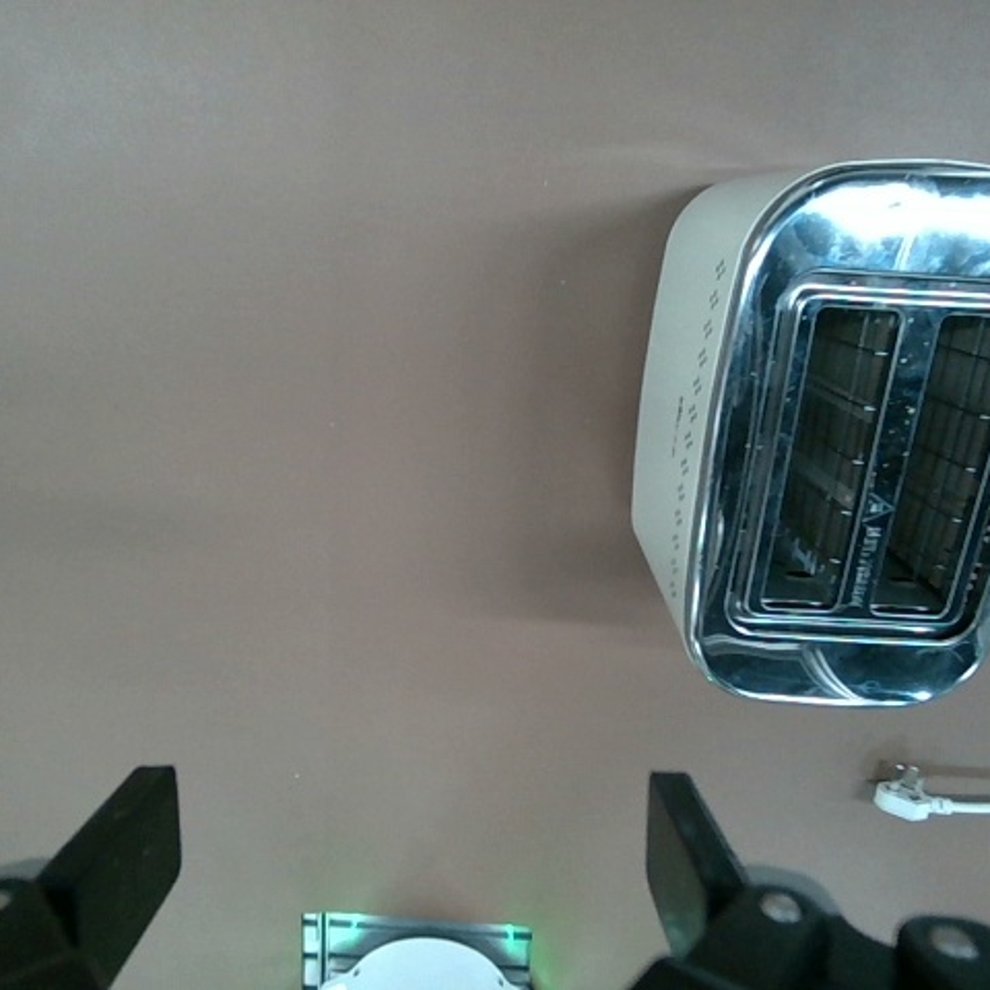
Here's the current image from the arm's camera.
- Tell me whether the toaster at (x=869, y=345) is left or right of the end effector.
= right
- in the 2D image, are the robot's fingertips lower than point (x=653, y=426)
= yes
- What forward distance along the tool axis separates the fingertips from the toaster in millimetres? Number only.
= 191
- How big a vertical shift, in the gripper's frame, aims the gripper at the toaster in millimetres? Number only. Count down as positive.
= -104
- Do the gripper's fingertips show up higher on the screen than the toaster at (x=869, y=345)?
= no
